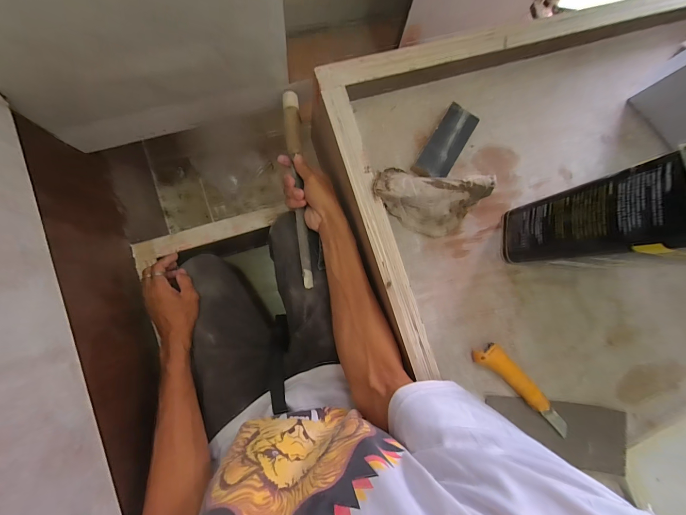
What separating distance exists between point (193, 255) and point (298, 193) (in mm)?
253

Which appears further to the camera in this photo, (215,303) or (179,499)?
(215,303)

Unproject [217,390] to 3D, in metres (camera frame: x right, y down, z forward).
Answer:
(-0.194, 0.206, 0.458)

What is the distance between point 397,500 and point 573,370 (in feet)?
1.359

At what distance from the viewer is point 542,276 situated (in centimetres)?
46.6

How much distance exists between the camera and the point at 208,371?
18.19 inches

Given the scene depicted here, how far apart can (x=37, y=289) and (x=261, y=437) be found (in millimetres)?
283

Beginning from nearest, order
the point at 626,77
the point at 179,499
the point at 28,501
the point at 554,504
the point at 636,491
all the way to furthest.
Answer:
the point at 554,504
the point at 28,501
the point at 179,499
the point at 636,491
the point at 626,77

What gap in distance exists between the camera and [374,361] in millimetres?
390

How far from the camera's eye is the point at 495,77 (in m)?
0.489

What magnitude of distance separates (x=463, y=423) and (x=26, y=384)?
39.4 cm

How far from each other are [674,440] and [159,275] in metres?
0.863

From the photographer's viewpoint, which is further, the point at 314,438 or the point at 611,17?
the point at 611,17

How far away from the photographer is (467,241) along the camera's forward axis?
1.522ft

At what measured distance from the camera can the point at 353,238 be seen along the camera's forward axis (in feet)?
1.433

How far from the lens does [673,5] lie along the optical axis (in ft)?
1.628

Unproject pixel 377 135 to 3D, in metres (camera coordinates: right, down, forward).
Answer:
(0.054, -0.190, 0.462)

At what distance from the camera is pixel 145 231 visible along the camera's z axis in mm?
606

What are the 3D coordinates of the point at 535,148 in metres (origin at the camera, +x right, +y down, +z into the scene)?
(0.315, -0.178, 0.485)

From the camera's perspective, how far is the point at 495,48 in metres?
0.465

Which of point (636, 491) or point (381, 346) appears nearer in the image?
point (381, 346)

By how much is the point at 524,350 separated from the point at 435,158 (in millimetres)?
325

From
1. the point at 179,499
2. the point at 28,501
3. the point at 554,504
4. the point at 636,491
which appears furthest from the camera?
the point at 636,491
